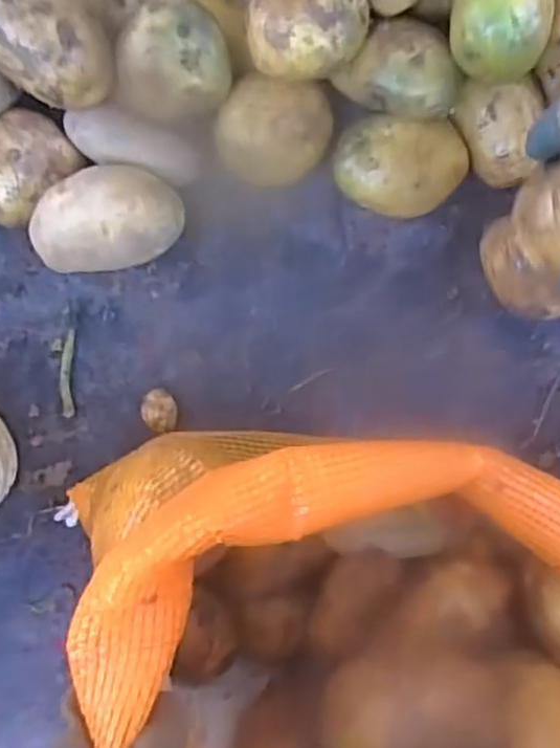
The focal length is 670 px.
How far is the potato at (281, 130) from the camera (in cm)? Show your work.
Endpoints: (214, 129), (333, 129)
Real size ≈ 8.2 cm
Size in the image = 333 - 214 = 119 px
Depth = focal length × real size / size in the image = 670 × 8.2 / 119 = 46.2 cm
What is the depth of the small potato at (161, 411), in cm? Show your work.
Endpoints: (158, 388), (158, 434)
Real size ≈ 3.2 cm
Size in the image = 434 - 388 = 46 px
Depth = focal length × real size / size in the image = 670 × 3.2 / 46 = 46.6 cm
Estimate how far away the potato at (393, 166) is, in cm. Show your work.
Endpoints: (332, 166), (469, 166)
Real size ≈ 9.5 cm
Size in the image = 469 - 332 = 137 px
Depth = focal length × real size / size in the image = 670 × 9.5 / 137 = 46.5 cm
